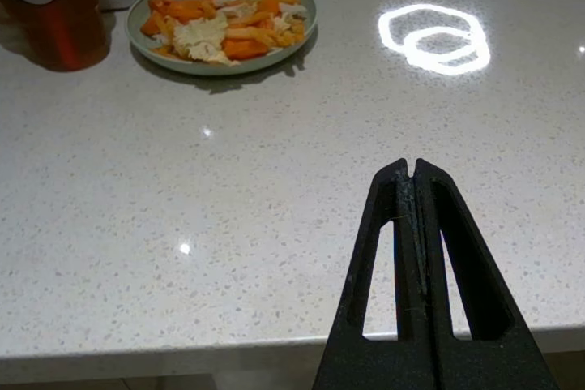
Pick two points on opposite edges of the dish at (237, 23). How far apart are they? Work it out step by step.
Real size ≈ 20.2 cm
Endpoints: (126, 23), (314, 23)
Apparent size = 314 − 126 = 188 px
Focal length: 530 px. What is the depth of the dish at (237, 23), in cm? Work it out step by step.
Distance from the camera = focal length × real size / apparent size = 530 × 20.2 / 188 = 56.9 cm
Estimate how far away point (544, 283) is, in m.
0.383
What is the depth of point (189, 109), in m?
0.504
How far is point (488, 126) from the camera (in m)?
0.499
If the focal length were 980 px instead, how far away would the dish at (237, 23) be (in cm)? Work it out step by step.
Distance from the camera = focal length × real size / apparent size = 980 × 20.2 / 188 = 105.3 cm
